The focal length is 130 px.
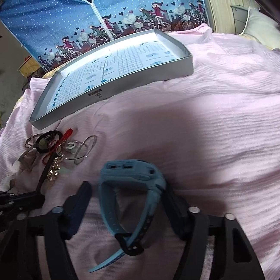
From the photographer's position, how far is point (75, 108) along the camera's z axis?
21.0 centimetres

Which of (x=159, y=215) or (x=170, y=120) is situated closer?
(x=159, y=215)

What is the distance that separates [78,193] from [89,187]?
0.043ft

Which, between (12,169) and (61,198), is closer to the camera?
(61,198)

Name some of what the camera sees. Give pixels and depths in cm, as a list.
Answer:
- blue watch [134, 178]: 8.7 cm

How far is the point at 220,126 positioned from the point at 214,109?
0.079ft

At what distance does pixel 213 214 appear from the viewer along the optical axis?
0.079 m

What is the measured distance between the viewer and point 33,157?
0.576 feet

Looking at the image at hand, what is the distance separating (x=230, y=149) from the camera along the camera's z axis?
10.3 cm

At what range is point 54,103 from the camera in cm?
27.3

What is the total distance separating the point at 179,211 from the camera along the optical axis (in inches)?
2.72

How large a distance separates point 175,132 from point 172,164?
0.034 m

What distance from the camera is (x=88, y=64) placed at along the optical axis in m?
0.324

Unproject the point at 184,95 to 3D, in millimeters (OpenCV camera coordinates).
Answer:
(57, -57, 158)

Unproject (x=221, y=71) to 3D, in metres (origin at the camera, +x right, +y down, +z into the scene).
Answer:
(0.135, -0.112, 0.165)

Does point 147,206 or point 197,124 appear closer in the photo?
point 147,206

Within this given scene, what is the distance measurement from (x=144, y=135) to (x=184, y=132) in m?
0.042

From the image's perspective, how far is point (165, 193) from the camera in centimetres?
8.5
